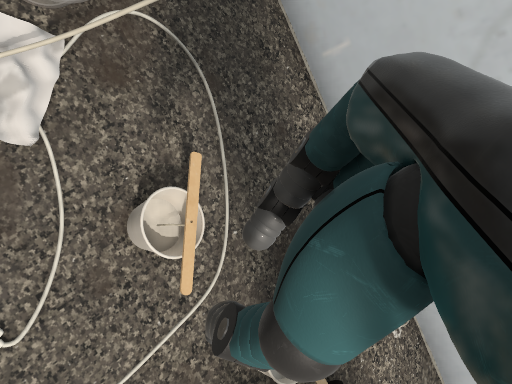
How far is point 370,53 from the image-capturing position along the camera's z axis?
50.2 cm

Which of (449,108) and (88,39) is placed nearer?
(449,108)

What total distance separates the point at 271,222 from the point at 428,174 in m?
0.11

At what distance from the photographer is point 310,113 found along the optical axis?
0.56m

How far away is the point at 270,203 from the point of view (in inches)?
7.33

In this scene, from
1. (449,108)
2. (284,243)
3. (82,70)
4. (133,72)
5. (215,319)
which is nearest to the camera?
(449,108)

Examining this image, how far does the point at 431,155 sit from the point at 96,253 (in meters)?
0.34

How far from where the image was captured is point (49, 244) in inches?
14.09

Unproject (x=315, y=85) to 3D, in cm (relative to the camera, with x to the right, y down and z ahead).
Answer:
(6.9, -12.4, 56.5)

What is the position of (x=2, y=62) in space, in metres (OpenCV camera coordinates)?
(-0.179, -0.091, 0.341)

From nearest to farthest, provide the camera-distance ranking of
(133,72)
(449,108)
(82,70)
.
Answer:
1. (449,108)
2. (82,70)
3. (133,72)

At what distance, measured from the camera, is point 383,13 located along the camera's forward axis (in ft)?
1.55

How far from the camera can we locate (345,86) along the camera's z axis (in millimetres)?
540

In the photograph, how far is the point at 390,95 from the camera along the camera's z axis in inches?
4.33

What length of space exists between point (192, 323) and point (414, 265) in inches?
14.21

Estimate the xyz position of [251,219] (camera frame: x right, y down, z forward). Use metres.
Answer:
(-0.002, 0.011, 0.193)

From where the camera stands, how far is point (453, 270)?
7.0cm

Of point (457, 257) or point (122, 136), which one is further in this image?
point (122, 136)

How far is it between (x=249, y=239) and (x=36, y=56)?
26.0 centimetres

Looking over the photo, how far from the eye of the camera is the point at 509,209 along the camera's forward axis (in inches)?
2.54

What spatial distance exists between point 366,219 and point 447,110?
25 millimetres

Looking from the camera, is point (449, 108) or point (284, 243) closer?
point (449, 108)

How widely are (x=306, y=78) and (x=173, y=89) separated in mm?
180
